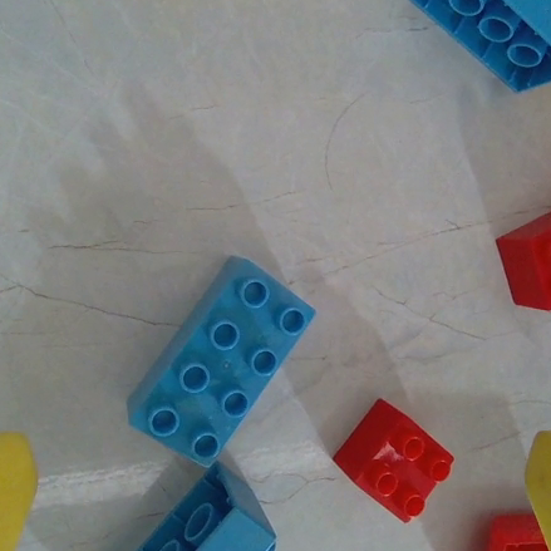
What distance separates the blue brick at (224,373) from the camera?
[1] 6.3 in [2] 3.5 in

1

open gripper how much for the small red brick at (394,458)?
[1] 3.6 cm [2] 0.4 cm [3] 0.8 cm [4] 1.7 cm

1

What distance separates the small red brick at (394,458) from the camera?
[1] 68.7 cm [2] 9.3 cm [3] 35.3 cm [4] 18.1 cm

4

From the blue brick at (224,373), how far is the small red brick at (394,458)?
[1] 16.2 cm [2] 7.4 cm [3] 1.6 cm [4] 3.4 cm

2

